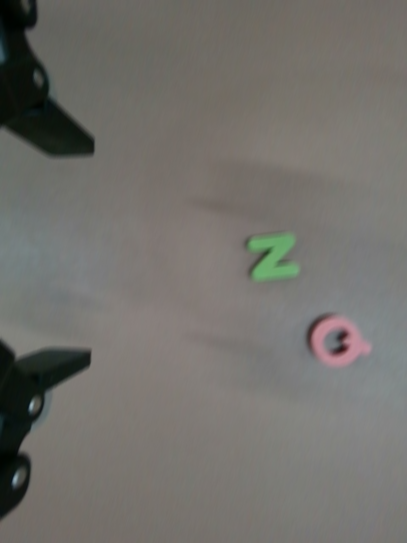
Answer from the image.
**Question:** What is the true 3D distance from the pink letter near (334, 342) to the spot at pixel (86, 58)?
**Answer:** 0.282 m

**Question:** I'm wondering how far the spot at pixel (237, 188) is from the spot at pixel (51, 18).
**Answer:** 0.198 m

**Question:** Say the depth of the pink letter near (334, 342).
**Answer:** 0.231 m

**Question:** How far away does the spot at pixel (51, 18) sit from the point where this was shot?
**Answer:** 0.254 m

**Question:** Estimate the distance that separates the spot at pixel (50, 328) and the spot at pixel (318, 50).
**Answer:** 0.285 m

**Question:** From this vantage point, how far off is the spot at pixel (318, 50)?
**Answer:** 0.234 m

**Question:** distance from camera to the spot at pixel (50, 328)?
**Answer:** 0.251 m

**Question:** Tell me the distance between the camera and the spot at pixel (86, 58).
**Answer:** 0.251 m

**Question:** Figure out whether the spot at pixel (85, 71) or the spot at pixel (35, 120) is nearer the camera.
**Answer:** The spot at pixel (35, 120)

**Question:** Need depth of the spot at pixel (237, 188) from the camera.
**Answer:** 0.238 m

